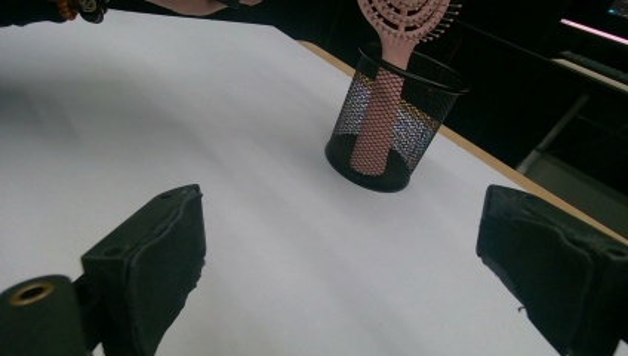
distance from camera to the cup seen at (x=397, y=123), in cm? 24.2 cm
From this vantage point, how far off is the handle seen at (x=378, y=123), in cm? 24.6 cm
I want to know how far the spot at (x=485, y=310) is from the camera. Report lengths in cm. 20.4 cm
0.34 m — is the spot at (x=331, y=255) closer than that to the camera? yes
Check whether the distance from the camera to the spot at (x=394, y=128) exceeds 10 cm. yes
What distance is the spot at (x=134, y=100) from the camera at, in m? 0.271 m
